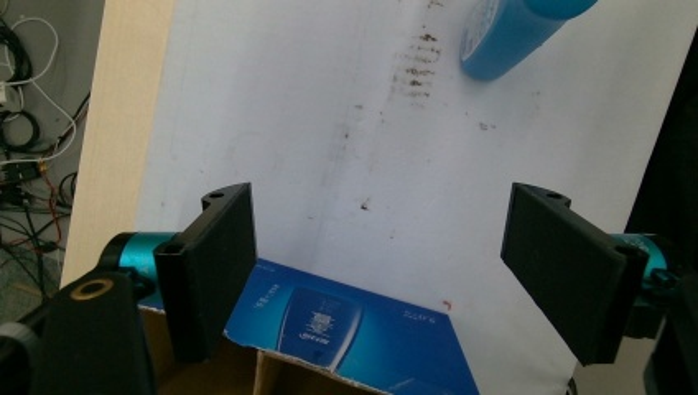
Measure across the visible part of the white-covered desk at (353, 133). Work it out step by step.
Actual span ≈ 49.8 cm
Endpoints: (162, 82), (631, 208)
Span in pixels = sqrt((631 - 162)^2 + (208 - 82)^2) = 486 px
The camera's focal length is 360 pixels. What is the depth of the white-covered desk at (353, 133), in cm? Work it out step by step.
Distance from the camera = focal length * actual span / span in pixels = 360 * 49.8 / 486 = 36.9 cm
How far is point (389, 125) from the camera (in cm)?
36.3
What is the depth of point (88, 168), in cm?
41.9
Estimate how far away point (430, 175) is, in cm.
36.5
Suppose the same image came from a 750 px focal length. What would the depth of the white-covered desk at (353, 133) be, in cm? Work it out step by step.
Distance from the camera = focal length * actual span / span in pixels = 750 * 49.8 / 486 = 76.9 cm
